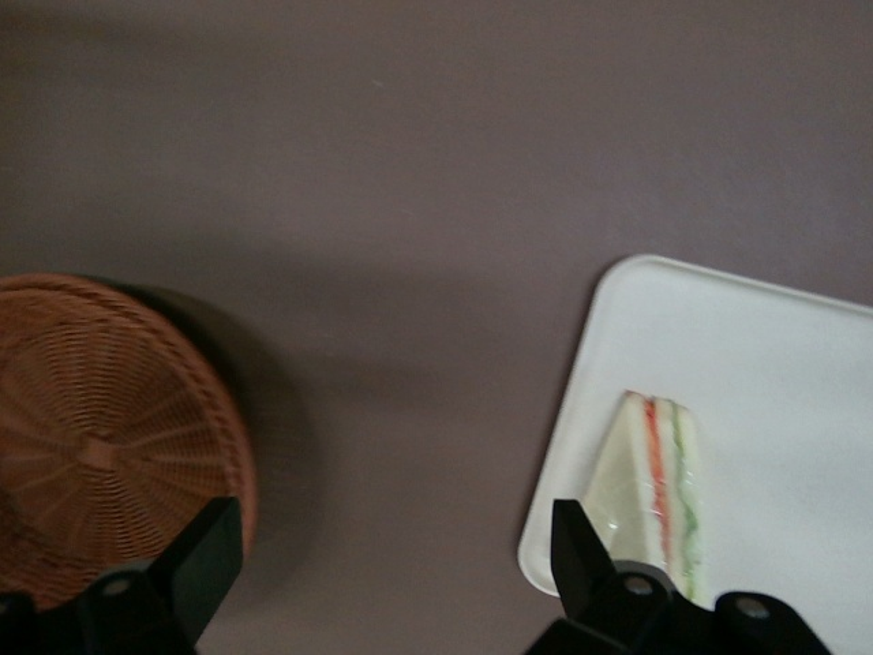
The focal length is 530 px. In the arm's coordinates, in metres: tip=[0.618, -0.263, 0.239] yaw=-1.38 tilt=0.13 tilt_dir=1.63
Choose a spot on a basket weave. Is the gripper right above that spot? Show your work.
Basket weave: pixel (123, 430)
Spot straight below the gripper: (462, 358)
Error right in the image ≈ -0.268 m
Error up in the image ≈ -0.059 m
Image right, in the arm's axes = (cos(yaw), sin(yaw)) = (cos(-1.38), sin(-1.38)) = (0.190, -0.982)
Image up, in the arm's axes = (-sin(yaw), cos(yaw)) = (0.982, 0.190)
Move = error right × image right + error up × image up = -0.268 × (0.190, -0.982) + (-0.059) × (0.982, 0.190) = (-0.109, 0.252) m
New position = tip + move = (0.618, -0.263) + (-0.109, 0.252) = (0.509, -0.011) m
Distance to move = √((-0.109)² + 0.252²) = 0.275 m
Lined up (within 0.02 m)? 0.275 ≥ 0.02, so no
